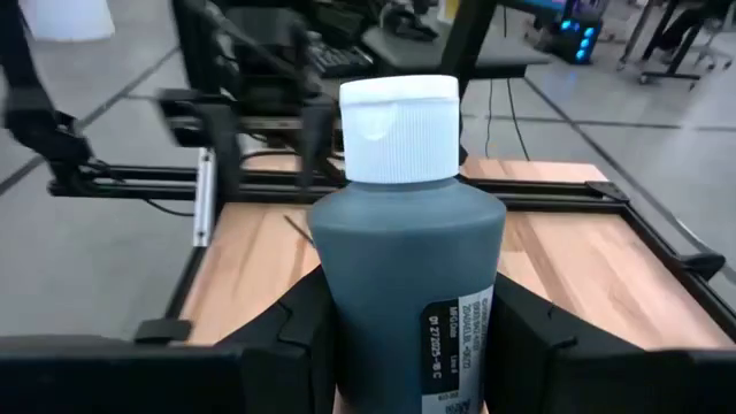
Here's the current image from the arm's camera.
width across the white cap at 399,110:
2.4 cm.
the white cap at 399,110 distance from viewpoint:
7.3 cm.
